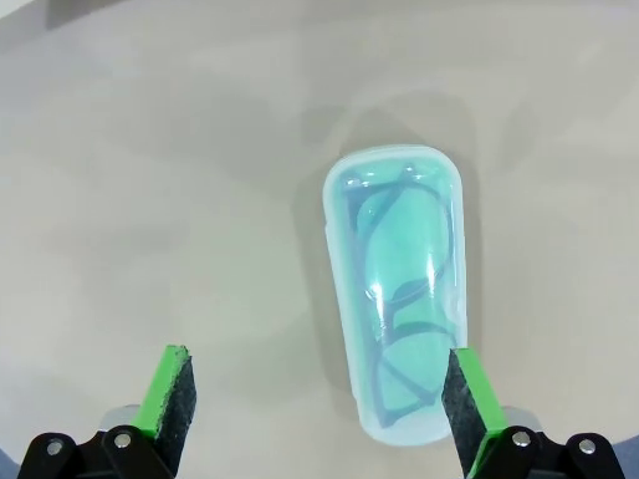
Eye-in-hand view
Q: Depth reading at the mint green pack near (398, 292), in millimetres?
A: 209 millimeters.
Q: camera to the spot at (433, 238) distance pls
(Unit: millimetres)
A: 199 millimeters.
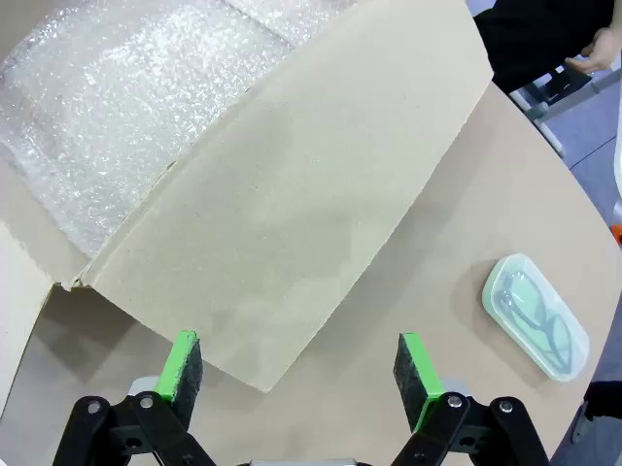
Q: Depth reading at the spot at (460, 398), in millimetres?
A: 90 millimeters.
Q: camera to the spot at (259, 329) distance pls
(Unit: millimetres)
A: 184 millimeters.
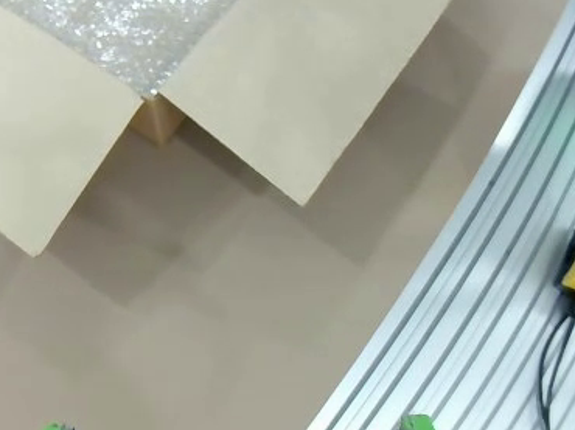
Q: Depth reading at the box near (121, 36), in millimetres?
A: 454 millimeters.
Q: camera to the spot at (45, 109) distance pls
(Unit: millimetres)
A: 346 millimeters.
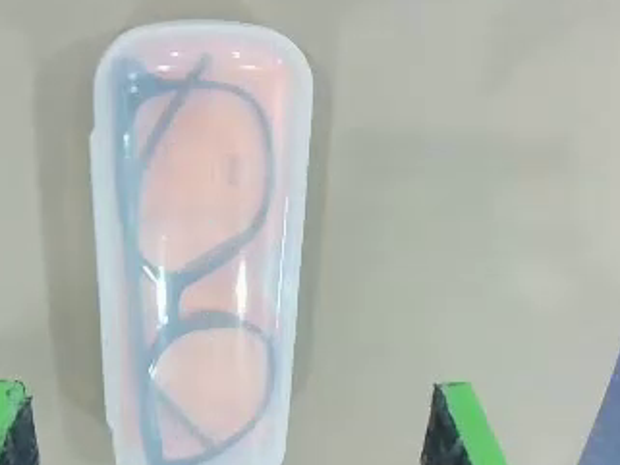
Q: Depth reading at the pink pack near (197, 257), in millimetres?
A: 226 millimeters.
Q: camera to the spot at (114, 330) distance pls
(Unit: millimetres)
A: 226 millimeters.
